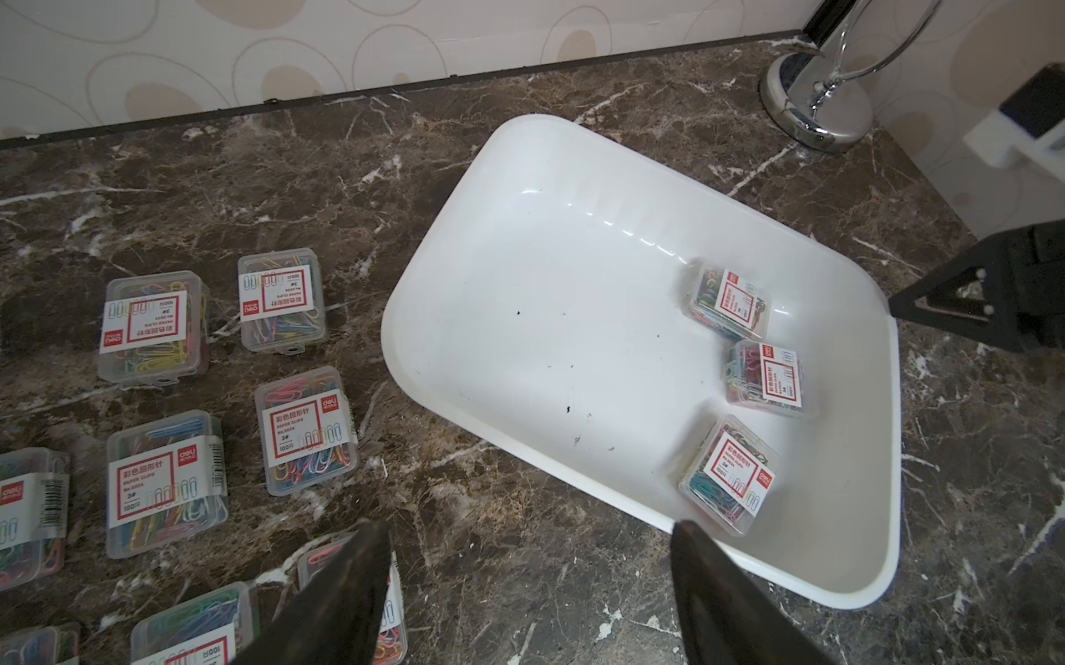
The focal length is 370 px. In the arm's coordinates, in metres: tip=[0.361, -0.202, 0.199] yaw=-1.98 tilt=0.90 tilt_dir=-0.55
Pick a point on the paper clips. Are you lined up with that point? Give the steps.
Paper clips: at (763, 377)
Spot straight below the gripper: (483, 519)
Offset right in the image ≈ 0.223 m
Offset up in the image ≈ 0.099 m
Image right, in the arm's axes = (cos(yaw), sin(yaw)) = (cos(-1.98), sin(-1.98)) = (-0.398, -0.917)
Image up, in the arm's axes = (-sin(yaw), cos(yaw)) = (0.917, -0.398)
Move = offset right × image right + offset up × image up = 0.223 × (-0.398, -0.917) + 0.099 × (0.917, -0.398) = (0.002, -0.244) m
Target = tip + move = (0.361, -0.202) + (0.002, -0.244) = (0.363, -0.446) m
Length of the move = √(0.002² + (-0.244)²) = 0.244 m
Lined up (within 0.02 m)? 0.244 ≥ 0.02, so no
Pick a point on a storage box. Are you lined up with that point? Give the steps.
Storage box: at (548, 287)
Spot straight below the gripper: (483, 519)
Offset right in the image ≈ 0.048 m
Offset up in the image ≈ 0.173 m
Image right, in the arm's axes = (cos(yaw), sin(yaw)) = (cos(-1.98), sin(-1.98)) = (-0.398, -0.917)
Image up, in the arm's axes = (-sin(yaw), cos(yaw)) = (0.917, -0.398)
Move = offset right × image right + offset up × image up = 0.048 × (-0.398, -0.917) + 0.173 × (0.917, -0.398) = (0.140, -0.113) m
Target = tip + move = (0.361, -0.202) + (0.140, -0.113) = (0.501, -0.315) m
Length of the move = √(0.140² + (-0.113)²) = 0.180 m
Lined up (within 0.02 m)? 0.180 ≥ 0.02, so no
